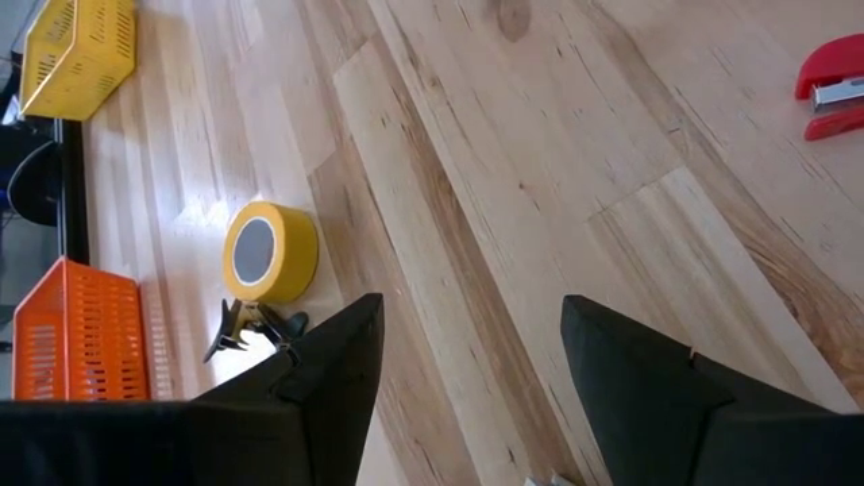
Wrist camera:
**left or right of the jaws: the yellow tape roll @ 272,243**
left

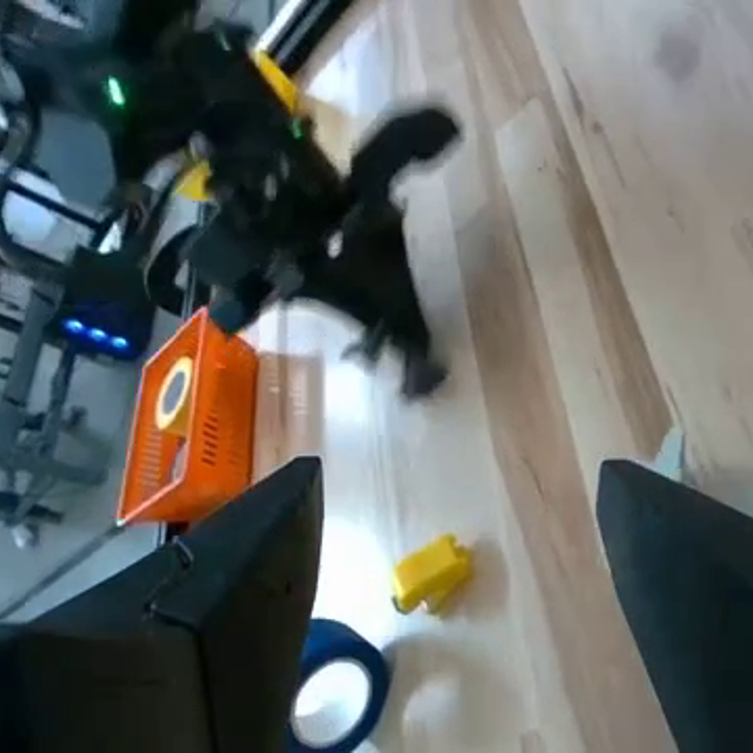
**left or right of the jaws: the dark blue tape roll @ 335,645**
left

